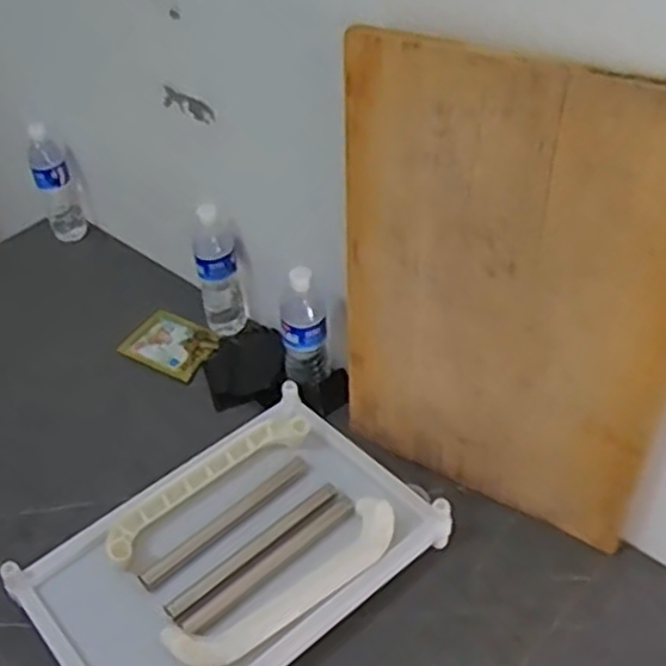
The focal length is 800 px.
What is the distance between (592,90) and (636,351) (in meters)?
0.258

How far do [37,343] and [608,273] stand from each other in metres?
1.065

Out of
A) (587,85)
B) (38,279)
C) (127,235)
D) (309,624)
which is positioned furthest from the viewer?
(127,235)

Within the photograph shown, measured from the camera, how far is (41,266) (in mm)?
1431

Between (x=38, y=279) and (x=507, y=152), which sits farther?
(x=38, y=279)

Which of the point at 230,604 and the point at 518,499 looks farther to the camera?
the point at 518,499

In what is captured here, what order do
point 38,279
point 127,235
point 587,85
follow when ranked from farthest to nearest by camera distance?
1. point 127,235
2. point 38,279
3. point 587,85

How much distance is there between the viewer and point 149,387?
3.887ft

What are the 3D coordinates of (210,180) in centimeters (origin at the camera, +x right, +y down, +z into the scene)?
(-25.1, -31.0, 163.2)

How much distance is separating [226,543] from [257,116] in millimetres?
896

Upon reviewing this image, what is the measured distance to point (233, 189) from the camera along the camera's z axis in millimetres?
1685

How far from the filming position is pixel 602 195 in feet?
2.314

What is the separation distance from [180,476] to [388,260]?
0.364 m

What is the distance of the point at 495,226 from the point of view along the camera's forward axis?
788 millimetres

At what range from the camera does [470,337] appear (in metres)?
0.868

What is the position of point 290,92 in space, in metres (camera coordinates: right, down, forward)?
(-0.081, -0.449, 1.512)

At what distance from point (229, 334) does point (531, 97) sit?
0.657 metres

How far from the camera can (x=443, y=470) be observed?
100.4cm

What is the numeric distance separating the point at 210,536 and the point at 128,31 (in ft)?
2.455

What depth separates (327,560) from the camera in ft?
2.910

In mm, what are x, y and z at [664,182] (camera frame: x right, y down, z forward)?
(265, -121, 670)

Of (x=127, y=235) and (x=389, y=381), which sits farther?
(x=127, y=235)

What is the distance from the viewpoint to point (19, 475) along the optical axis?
1.114 m
